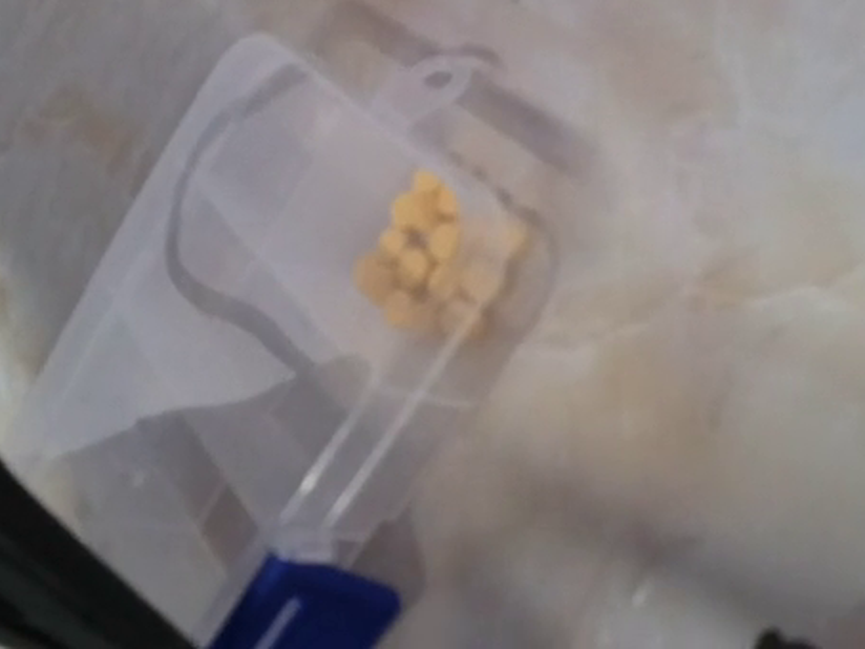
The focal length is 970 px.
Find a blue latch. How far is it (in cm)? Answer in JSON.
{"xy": [310, 611], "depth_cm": 11.9}
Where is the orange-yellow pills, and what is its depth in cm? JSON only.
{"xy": [430, 249], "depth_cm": 14.4}
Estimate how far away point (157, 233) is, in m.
0.186
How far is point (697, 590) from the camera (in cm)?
10.5
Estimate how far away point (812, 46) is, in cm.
11.6
